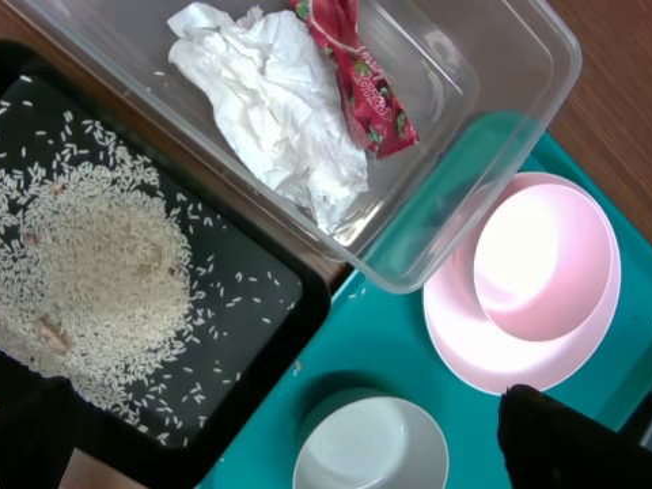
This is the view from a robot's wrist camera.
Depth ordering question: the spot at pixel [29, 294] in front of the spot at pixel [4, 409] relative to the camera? no
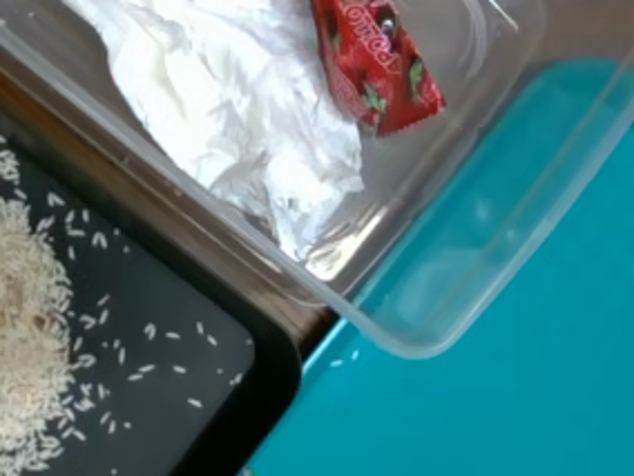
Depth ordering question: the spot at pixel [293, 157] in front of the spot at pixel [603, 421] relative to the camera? yes
